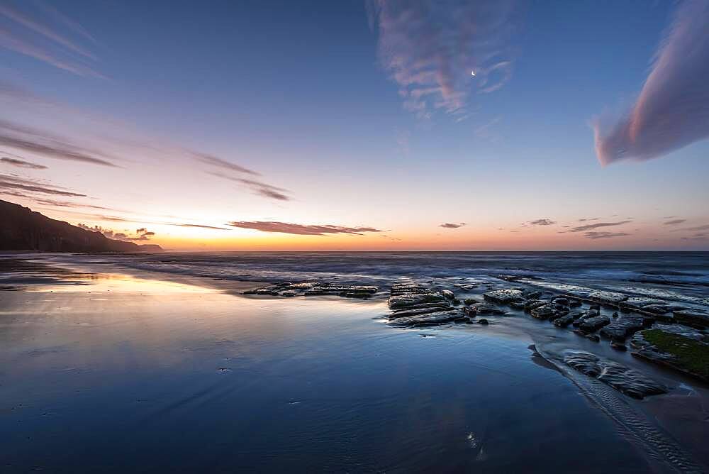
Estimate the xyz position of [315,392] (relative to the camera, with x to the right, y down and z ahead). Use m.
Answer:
(-0.97, 3.82, 7.39)

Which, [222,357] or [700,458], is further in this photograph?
[222,357]

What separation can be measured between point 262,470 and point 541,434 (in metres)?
5.12

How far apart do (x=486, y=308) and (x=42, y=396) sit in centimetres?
1809

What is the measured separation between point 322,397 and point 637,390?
7893mm

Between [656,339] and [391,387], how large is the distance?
10866 millimetres

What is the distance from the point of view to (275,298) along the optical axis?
21922 mm

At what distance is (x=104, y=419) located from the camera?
605 centimetres

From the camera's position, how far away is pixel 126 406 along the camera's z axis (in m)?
6.58

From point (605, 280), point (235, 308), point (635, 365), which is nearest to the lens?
point (635, 365)

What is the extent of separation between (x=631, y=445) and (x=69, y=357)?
14489 millimetres

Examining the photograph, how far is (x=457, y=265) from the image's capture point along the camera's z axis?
73.2 meters

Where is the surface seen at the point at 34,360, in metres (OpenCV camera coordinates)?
(-9.71, 3.73, 9.09)

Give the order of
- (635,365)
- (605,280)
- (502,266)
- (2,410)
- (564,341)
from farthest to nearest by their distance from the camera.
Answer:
(502,266)
(605,280)
(564,341)
(635,365)
(2,410)

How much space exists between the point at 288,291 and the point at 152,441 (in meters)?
19.8

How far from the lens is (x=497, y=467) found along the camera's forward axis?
4785 millimetres

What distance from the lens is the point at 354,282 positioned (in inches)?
1380

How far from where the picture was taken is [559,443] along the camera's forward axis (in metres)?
5.46

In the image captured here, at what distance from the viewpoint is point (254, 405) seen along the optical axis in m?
6.75

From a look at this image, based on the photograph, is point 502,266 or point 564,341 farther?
point 502,266

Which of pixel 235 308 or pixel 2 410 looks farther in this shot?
pixel 235 308

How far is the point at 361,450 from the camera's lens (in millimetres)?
5172

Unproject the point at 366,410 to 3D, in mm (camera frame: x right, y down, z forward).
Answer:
(255, 3783, 6535)
